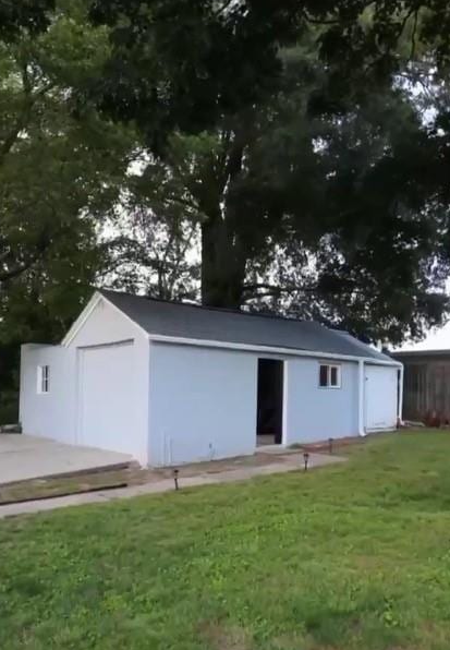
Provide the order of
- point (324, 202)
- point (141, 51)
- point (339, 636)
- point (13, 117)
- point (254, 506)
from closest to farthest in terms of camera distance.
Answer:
point (339, 636) → point (141, 51) → point (254, 506) → point (324, 202) → point (13, 117)

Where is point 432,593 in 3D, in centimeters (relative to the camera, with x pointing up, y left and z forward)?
(-165, -127, 425)

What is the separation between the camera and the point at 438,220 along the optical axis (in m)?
9.16

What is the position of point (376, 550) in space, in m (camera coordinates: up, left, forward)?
(-1.73, -1.16, 5.32)

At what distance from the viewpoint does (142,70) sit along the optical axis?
5825 mm

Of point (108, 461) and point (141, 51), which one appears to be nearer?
point (141, 51)

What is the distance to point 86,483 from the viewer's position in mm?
9672

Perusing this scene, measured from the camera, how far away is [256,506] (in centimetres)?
715

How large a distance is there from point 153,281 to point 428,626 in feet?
58.3

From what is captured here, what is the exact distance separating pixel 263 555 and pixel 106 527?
1.75 meters

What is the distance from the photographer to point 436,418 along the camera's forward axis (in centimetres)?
1876

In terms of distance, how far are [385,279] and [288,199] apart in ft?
9.75

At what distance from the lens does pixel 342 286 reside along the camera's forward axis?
2048 cm

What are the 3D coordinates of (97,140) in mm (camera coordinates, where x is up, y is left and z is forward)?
(3594, 2481, 13417)

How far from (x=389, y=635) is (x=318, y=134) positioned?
532 inches

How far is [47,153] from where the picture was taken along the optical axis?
44.8 feet

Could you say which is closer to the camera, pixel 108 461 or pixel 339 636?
pixel 339 636

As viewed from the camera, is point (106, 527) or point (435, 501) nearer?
point (106, 527)

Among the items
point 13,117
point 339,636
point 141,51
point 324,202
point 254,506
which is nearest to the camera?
point 339,636

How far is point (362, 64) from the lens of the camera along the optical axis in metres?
6.61

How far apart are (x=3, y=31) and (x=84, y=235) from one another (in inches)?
443

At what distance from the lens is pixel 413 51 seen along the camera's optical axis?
724 cm

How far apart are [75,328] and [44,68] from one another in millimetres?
5130
